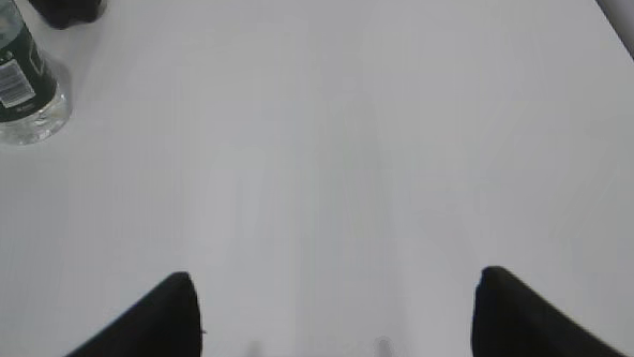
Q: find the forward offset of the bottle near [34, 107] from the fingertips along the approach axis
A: 0.245 metres
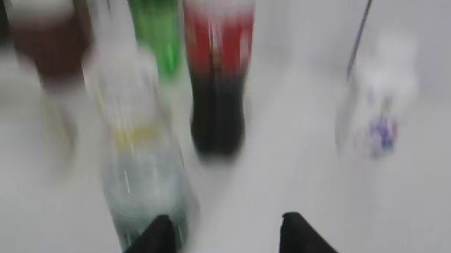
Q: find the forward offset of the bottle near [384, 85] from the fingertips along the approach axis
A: 0.246 metres
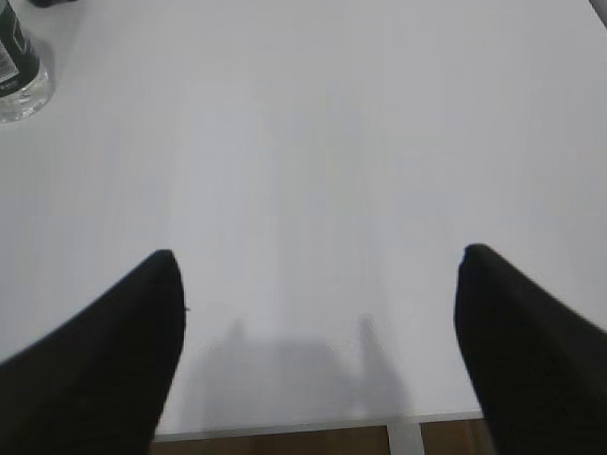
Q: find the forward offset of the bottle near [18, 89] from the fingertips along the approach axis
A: 0.247 metres
